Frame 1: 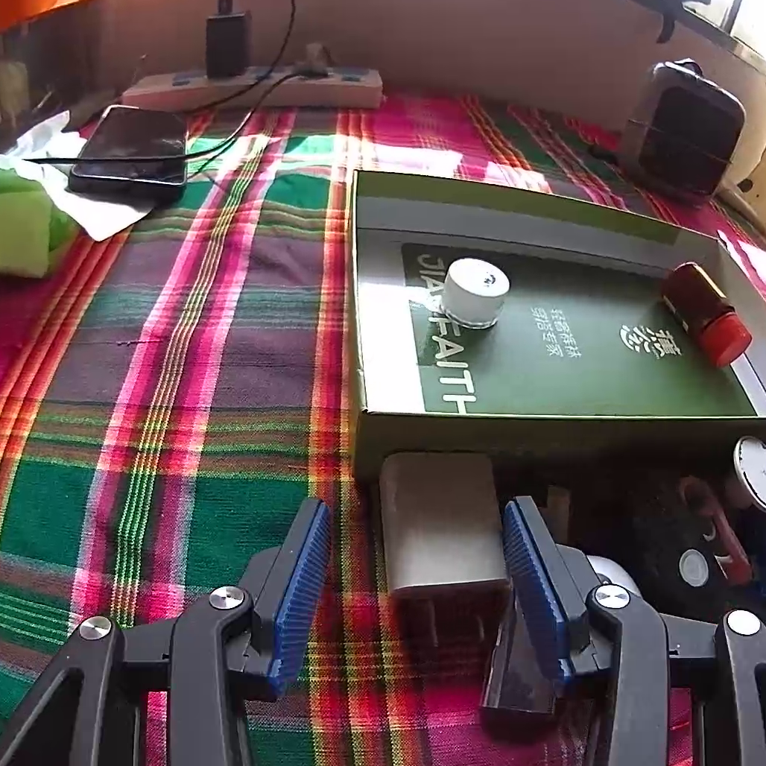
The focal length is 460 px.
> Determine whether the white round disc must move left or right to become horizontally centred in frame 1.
Left.
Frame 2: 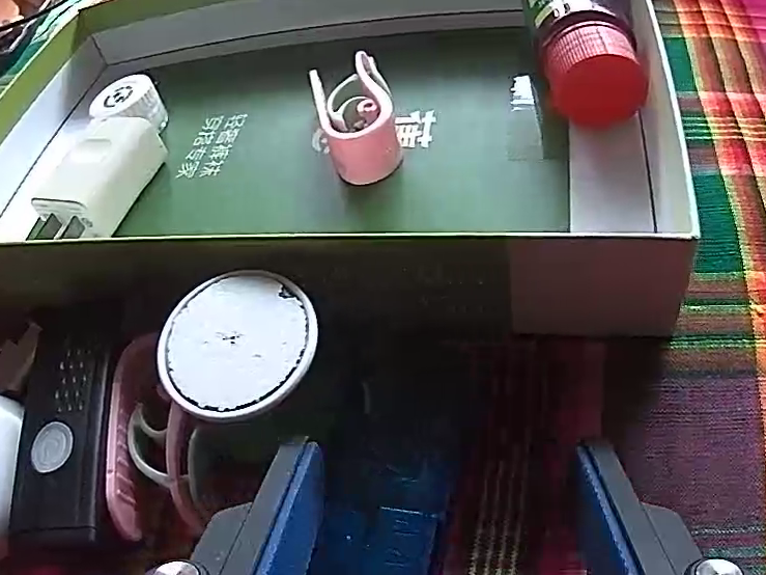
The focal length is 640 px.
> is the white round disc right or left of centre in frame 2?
Left.
